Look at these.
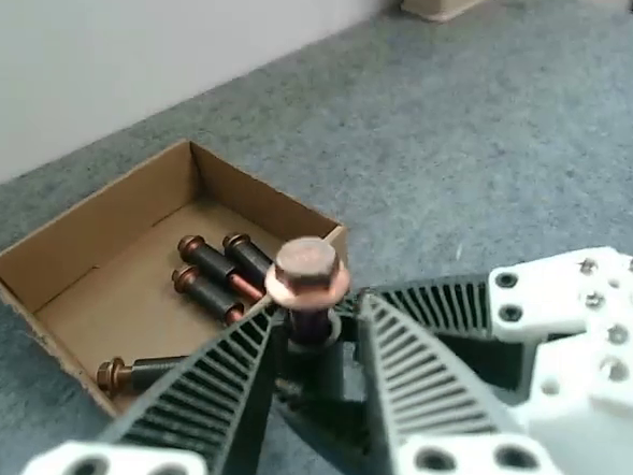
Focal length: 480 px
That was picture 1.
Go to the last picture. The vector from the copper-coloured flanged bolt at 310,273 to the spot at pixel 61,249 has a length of 25.8cm.
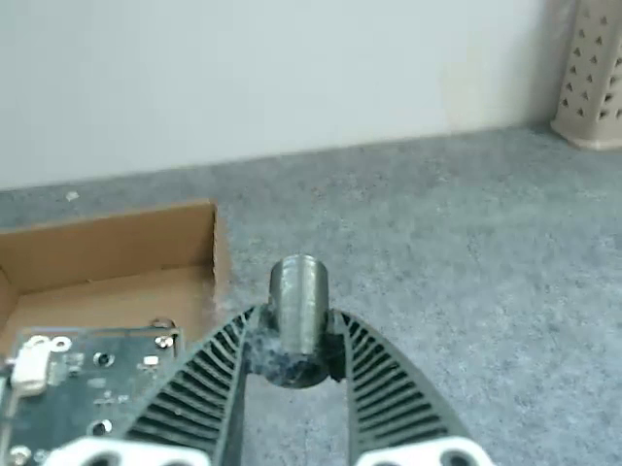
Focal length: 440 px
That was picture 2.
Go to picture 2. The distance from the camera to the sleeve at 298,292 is 11.7cm.
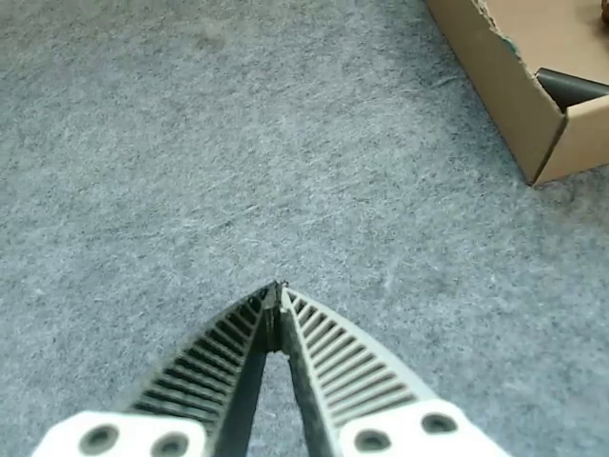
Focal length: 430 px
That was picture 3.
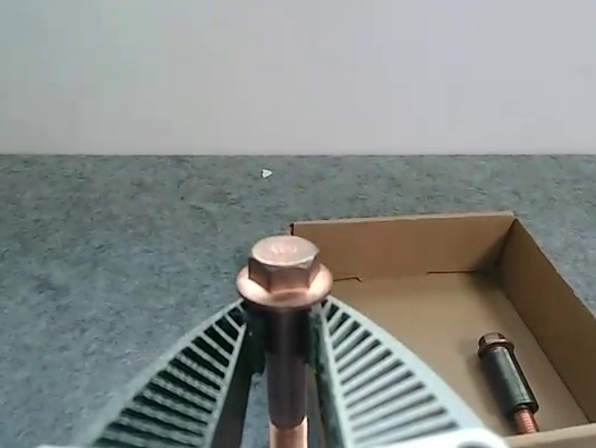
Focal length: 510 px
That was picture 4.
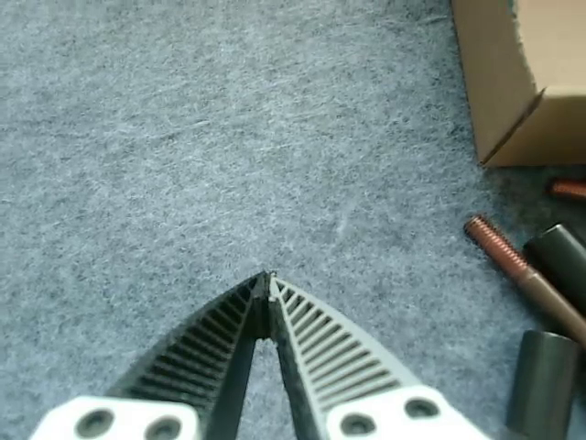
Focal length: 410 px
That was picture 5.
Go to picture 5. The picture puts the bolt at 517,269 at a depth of 15.6cm.
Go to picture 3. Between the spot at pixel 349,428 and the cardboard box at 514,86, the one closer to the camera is the spot at pixel 349,428.
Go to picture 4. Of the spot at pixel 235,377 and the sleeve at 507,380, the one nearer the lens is the spot at pixel 235,377.
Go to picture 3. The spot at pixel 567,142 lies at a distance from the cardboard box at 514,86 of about 3.3cm.
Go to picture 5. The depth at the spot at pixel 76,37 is 21.8cm.
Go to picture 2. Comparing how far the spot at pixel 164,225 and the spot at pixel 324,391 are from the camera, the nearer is the spot at pixel 324,391.
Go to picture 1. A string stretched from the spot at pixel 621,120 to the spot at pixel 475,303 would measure 37.8cm.
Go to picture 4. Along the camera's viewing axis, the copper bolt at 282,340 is 11.2cm out.
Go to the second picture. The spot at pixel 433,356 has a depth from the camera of 25.4cm.
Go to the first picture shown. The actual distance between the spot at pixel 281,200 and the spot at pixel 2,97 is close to 25.4cm.
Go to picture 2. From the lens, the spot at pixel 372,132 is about 46.7cm away.
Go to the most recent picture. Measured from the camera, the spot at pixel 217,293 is 16.9cm away.
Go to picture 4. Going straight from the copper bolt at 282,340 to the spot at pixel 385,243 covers 23.0cm.
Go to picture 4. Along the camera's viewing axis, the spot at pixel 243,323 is 11.5cm out.
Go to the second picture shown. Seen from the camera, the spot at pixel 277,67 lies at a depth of 41.4cm.
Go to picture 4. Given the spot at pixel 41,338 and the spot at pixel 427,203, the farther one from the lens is the spot at pixel 427,203.
